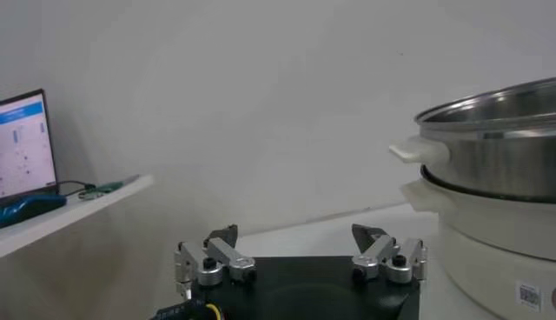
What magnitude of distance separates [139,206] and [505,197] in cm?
75.1

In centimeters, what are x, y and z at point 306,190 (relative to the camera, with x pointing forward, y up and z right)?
(67.8, -6.7, 6.0)

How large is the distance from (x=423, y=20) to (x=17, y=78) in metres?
0.962

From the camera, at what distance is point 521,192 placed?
24.4 centimetres

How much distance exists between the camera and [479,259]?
0.987ft

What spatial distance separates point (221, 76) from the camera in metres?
0.650

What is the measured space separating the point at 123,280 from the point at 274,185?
1.686 ft

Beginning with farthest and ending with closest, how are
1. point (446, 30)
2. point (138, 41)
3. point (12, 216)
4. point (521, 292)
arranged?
1. point (138, 41)
2. point (446, 30)
3. point (12, 216)
4. point (521, 292)

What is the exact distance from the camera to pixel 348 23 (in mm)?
597

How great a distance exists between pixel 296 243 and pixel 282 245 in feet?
0.103

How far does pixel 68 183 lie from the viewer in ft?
2.362

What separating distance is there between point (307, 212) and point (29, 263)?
0.815 metres

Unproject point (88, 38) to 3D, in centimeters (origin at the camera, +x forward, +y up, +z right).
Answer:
(66.9, 29.3, -45.6)

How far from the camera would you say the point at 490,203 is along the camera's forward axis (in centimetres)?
26.6

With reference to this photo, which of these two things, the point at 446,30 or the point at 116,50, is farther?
the point at 116,50

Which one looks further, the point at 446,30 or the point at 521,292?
the point at 446,30

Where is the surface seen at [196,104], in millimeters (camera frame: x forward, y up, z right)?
(669, 136, -197)

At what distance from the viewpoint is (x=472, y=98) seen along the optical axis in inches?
17.03

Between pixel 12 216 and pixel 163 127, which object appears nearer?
pixel 12 216

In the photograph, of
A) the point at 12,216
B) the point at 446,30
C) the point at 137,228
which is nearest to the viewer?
the point at 12,216

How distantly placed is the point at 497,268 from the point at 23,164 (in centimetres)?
92.6

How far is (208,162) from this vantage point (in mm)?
692

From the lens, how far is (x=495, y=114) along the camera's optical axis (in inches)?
16.48
